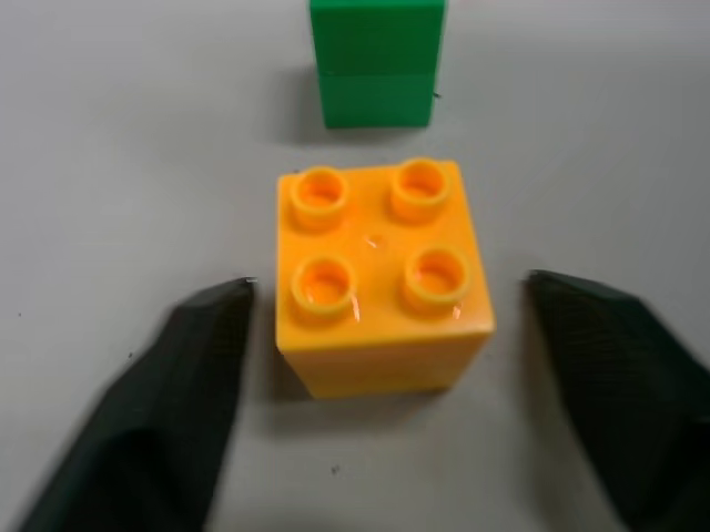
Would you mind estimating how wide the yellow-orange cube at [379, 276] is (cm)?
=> about 4 cm
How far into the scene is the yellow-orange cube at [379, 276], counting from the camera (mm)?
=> about 75 mm
